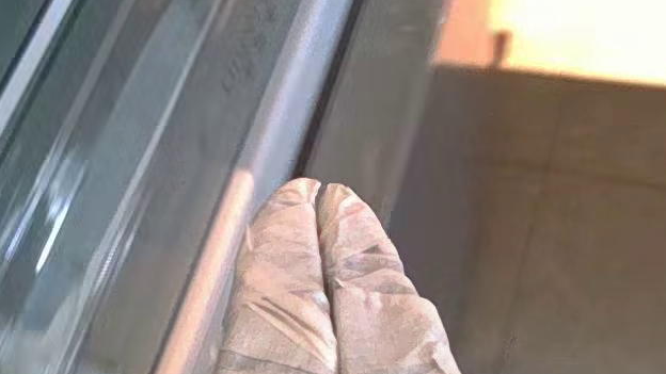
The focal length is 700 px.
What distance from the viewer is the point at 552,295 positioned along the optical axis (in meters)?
1.080

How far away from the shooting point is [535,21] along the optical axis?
1304 mm

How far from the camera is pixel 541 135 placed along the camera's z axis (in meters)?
1.211

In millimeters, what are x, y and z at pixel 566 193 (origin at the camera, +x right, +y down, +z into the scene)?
(367, 14, 1155)

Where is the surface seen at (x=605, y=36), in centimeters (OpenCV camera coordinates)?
(46.1, -25.4, 127.0)

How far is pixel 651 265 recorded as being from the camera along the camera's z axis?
107.8 centimetres

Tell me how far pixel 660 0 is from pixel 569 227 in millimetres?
452

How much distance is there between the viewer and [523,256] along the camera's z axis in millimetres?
1117

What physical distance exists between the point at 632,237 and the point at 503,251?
18.9cm

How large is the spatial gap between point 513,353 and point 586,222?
0.244m

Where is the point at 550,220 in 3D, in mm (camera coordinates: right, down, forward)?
(338, 55, 1138)

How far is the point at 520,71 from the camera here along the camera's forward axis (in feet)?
4.151

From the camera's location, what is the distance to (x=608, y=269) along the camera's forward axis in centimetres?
108.7

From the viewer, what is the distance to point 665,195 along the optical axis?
1125 mm

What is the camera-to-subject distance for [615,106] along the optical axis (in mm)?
1208
